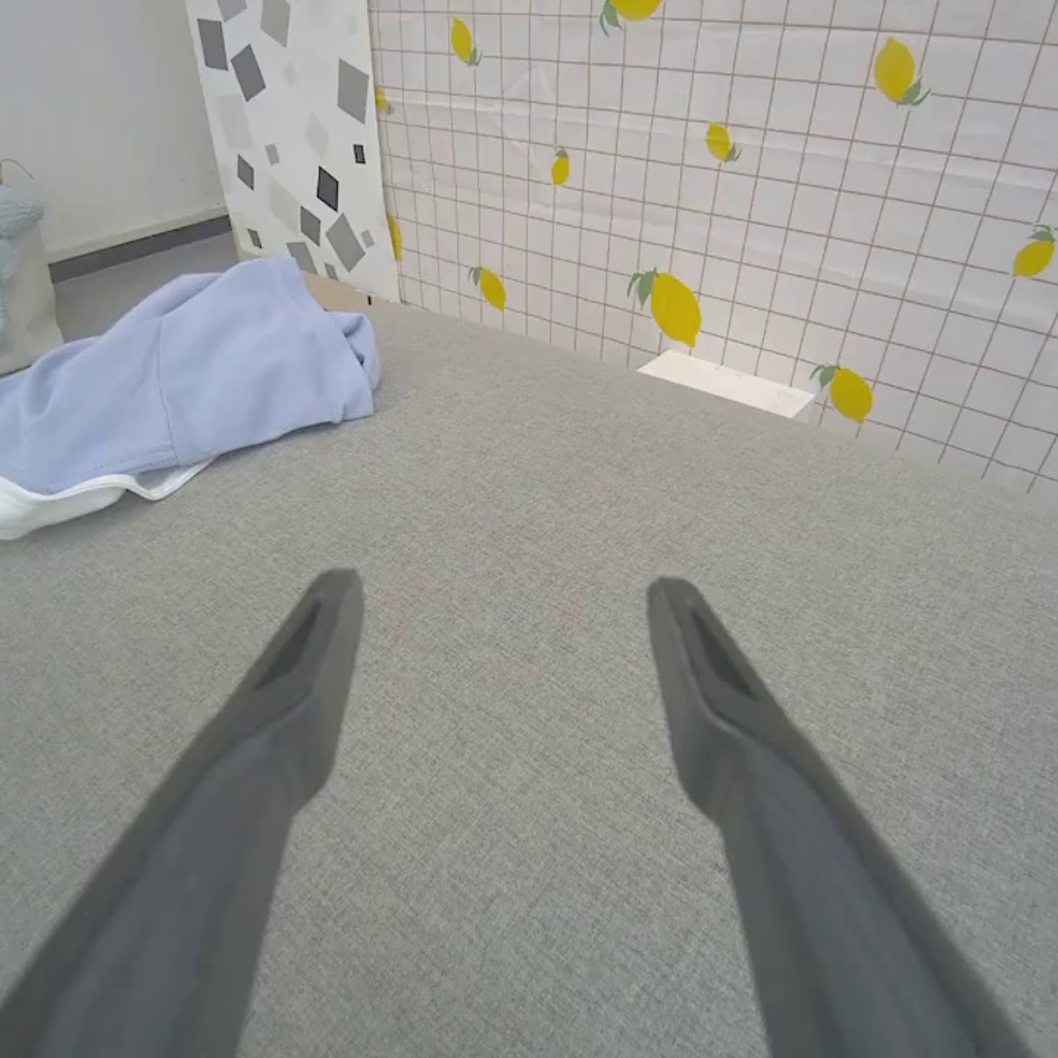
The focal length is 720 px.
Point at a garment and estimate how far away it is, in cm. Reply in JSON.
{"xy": [227, 365], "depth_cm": 42.7}
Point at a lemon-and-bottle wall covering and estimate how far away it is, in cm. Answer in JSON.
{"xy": [1024, 218], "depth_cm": 70.1}
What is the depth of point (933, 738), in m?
0.26
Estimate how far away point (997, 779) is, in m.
0.24
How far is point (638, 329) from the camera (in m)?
1.06
